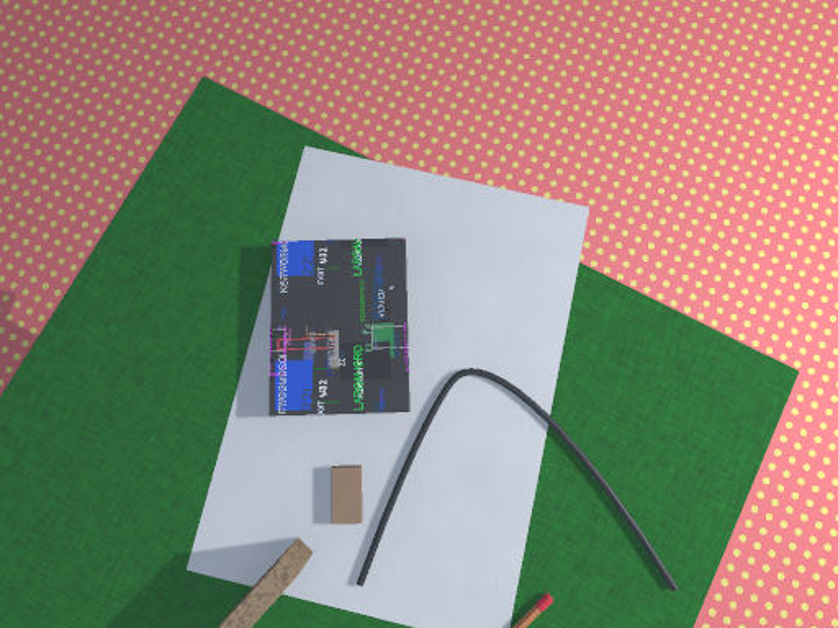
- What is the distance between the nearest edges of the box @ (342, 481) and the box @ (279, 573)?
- 32 mm
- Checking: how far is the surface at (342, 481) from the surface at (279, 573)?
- 90 mm
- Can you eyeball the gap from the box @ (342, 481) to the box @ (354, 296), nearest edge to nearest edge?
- 49 mm
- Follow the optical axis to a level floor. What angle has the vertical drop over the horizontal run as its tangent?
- 82 deg
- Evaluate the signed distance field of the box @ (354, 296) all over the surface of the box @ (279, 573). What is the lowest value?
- 112 mm
